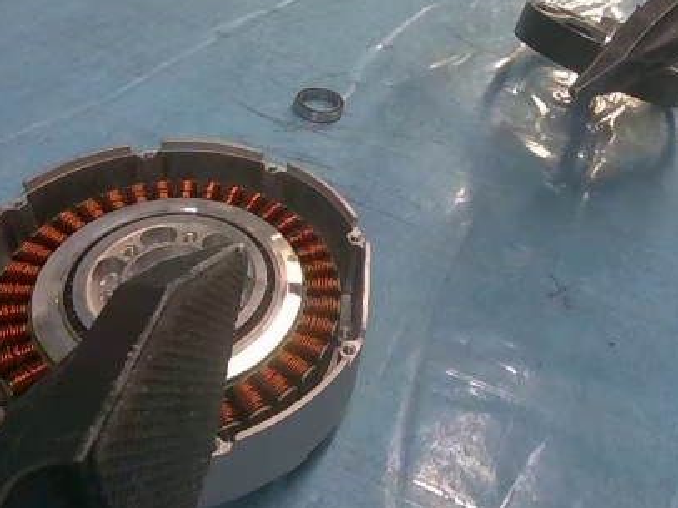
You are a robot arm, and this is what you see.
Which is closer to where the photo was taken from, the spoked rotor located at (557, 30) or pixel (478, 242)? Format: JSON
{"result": "pixel (478, 242)"}
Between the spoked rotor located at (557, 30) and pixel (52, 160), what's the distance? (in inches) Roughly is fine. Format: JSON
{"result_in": 8}
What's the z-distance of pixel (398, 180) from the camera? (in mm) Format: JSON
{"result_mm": 233}
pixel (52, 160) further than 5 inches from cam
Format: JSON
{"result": true}
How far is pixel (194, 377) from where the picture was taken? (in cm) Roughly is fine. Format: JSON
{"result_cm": 9}
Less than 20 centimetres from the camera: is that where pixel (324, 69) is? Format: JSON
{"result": false}
